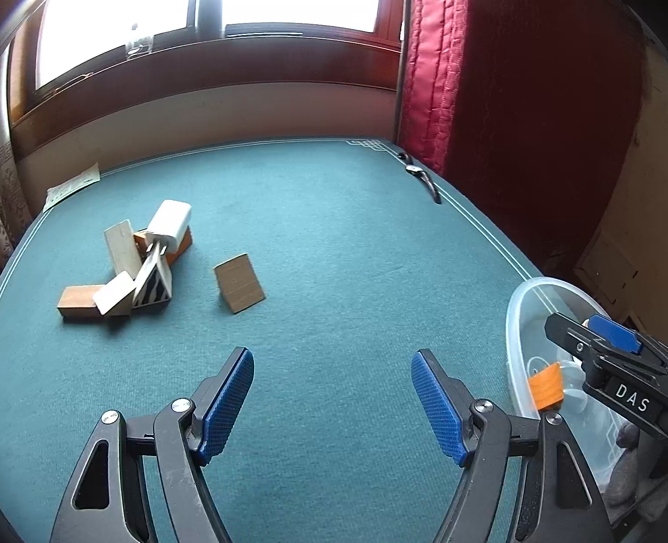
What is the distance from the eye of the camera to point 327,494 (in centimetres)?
11.0

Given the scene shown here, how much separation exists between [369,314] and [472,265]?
14.6 cm

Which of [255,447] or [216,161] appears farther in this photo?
[216,161]

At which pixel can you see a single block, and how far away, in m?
(239, 283), 0.196 m

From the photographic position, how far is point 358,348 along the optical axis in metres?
0.18

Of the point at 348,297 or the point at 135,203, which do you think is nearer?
the point at 348,297

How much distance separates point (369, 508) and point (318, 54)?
2.276 feet

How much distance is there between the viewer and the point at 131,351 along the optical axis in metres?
0.15

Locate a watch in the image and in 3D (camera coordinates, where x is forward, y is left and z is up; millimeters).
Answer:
(422, 179), at (414, -148, 155)

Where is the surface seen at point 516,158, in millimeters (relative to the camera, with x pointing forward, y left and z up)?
(446, -399, 250)

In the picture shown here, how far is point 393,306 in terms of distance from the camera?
21.6 centimetres

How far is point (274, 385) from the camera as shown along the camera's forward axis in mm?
157

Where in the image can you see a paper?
(72,186)

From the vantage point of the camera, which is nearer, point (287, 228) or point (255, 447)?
point (255, 447)

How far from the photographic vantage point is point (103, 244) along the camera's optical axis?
0.753 ft

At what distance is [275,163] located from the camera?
0.40m

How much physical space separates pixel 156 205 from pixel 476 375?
0.40 m

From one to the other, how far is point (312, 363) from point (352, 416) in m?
0.04

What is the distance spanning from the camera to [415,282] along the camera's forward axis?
238 millimetres

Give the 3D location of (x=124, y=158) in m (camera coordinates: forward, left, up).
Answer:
(0.420, 0.464, 0.257)
